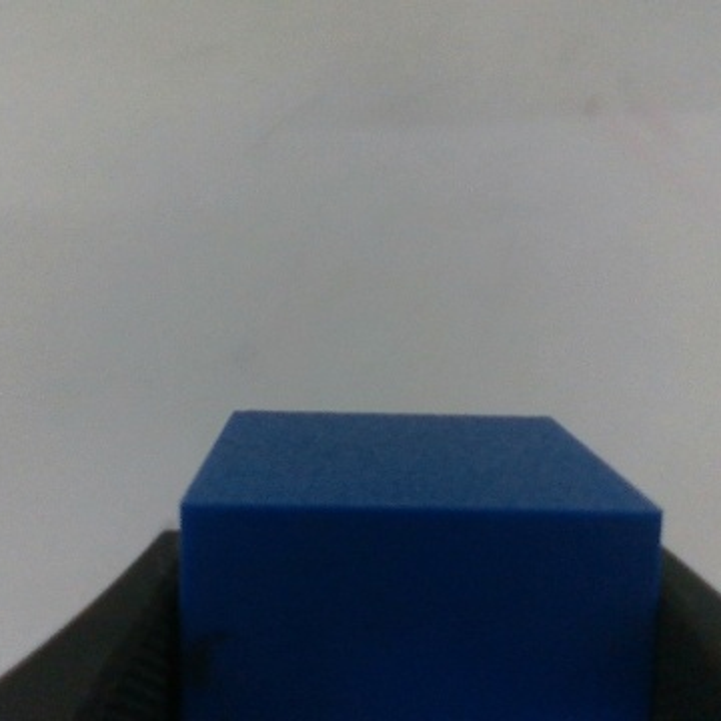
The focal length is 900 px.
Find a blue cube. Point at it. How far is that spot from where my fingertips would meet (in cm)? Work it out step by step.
Where the fingertips would meet: at (403, 600), depth ~ 11.9 cm
Blue cube: at (421, 551), depth ~ 10.0 cm
Forward = object depth - fingertip depth = 10.0 - 11.9 = -1.9 cm
Right of the fingertips ~ 0.1 cm
Down from the fingertips ~ -1.0 cm
Total distance = sqrt(forward**2 + right**2 + down**2) = sqrt((-1.9)**2 + 0.1**2 + (-1.0)**2) = 2.1 cm
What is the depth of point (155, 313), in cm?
27.9
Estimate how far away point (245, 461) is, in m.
0.128
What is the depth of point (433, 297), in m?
0.282
